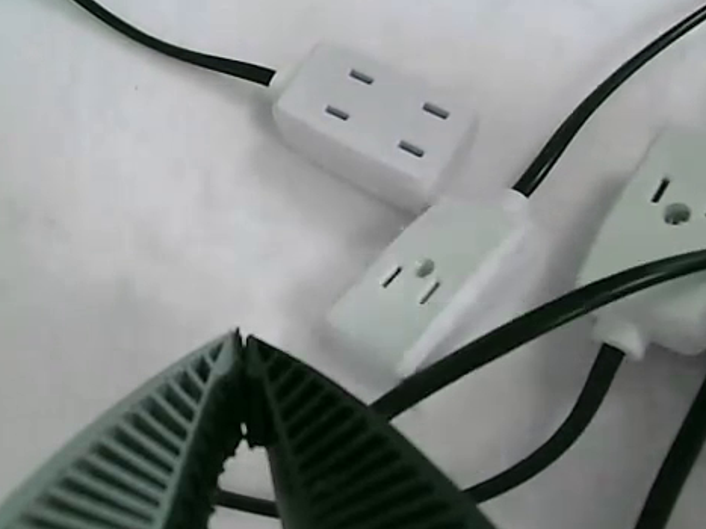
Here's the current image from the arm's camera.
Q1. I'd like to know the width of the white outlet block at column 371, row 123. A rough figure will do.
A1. 27 millimetres

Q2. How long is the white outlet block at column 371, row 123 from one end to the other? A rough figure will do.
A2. 46 millimetres

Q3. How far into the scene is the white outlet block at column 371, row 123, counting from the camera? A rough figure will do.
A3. 155 millimetres

